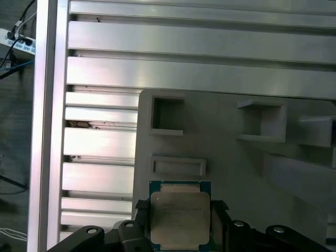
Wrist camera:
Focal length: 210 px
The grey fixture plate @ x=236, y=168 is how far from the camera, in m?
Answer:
The depth is 0.226 m.
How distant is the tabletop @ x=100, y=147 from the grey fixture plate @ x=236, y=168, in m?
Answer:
Around 0.151 m, point to point.
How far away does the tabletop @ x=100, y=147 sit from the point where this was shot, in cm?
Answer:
Estimated at 23.1 cm.
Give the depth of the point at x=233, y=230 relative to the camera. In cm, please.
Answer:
Its depth is about 10.3 cm.
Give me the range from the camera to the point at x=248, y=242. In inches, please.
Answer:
Somewhere near 3.7 in.
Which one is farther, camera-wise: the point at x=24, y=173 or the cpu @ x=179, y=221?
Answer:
Looks like the point at x=24, y=173.
